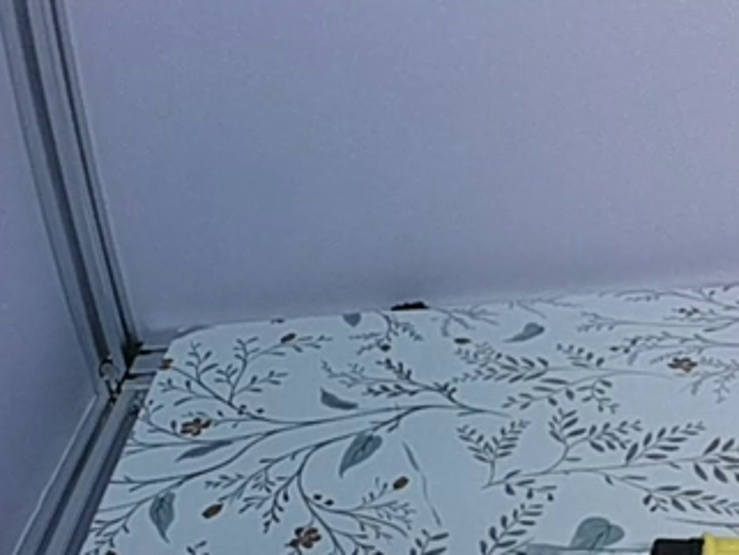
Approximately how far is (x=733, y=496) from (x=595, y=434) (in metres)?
0.074

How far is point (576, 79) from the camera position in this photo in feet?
1.467

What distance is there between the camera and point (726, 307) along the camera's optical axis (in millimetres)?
446

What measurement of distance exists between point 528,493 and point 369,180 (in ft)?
0.745

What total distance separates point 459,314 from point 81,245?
0.242m

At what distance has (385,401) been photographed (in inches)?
15.70

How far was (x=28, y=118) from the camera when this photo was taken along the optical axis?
0.436 meters

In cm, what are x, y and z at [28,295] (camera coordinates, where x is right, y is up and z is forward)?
(-19.9, -0.9, 43.0)

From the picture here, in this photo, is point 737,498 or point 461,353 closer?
point 737,498

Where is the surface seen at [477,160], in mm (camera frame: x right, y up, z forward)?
(65, 71, 470)

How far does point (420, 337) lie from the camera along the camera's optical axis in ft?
1.487

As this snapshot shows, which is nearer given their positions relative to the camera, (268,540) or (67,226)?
(268,540)

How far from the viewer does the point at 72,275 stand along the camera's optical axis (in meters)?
0.480

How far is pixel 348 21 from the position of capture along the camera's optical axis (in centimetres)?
43.8

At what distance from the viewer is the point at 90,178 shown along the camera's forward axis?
47.3 centimetres

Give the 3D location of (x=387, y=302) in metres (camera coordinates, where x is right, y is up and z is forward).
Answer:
(0.012, -0.016, 0.509)

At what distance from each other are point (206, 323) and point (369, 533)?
0.811 feet

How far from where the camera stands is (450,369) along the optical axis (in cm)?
41.8

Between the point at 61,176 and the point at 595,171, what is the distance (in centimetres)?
33.0

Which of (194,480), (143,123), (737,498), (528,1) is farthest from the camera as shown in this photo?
(143,123)

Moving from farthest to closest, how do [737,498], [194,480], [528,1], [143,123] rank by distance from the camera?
[143,123], [528,1], [194,480], [737,498]
